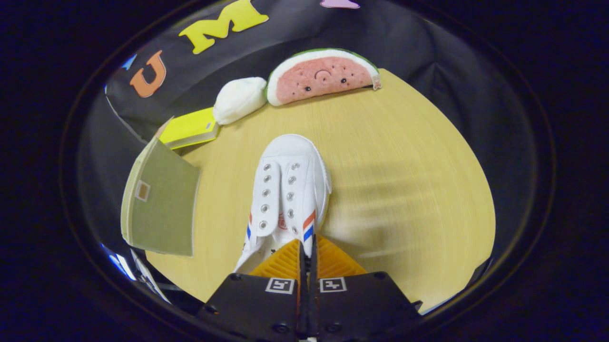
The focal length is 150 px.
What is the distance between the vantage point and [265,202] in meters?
0.140

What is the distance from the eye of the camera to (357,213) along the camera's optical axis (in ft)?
0.630

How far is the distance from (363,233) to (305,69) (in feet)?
1.229

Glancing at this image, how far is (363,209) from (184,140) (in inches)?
20.65

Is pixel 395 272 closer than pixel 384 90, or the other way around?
pixel 395 272

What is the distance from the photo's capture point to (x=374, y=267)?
0.477 ft

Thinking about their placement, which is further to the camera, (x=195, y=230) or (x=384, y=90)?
(x=384, y=90)

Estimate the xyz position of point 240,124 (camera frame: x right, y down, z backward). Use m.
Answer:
(-0.204, -0.172, -0.399)

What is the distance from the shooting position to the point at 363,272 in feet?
0.255

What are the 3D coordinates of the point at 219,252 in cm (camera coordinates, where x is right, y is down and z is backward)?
(-15.9, 15.8, -20.4)

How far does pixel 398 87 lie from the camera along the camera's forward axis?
31.9cm

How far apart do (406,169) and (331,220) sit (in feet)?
0.476

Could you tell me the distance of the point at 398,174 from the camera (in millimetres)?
205

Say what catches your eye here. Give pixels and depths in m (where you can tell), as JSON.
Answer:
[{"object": "round wooden table", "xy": [404, 180], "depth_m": 0.196}, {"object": "yellow book", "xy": [190, 129], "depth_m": 0.370}, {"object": "watermelon plush", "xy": [321, 76], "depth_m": 0.271}, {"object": "storage box", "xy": [159, 204]}]

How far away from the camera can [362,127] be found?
272 mm

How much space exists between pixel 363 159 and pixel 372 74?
0.839ft

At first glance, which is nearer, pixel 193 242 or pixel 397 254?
pixel 397 254

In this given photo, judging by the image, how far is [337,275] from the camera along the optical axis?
78 millimetres
